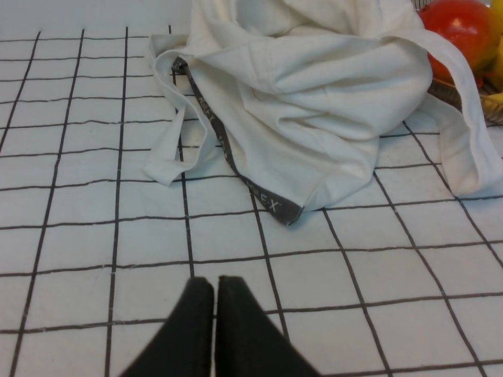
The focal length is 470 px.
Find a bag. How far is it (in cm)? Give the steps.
Position in the image: (314, 105)
Endpoints: (176, 112), (482, 112)
Size in the image = 482 - 176 = 306 px
Physical size: about 21.5 cm
Depth = focal length * physical size / size in the image = 470 * 21.5 / 306 = 33.0 cm
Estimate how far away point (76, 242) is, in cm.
30.0
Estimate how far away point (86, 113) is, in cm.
40.5
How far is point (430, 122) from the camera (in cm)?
39.4
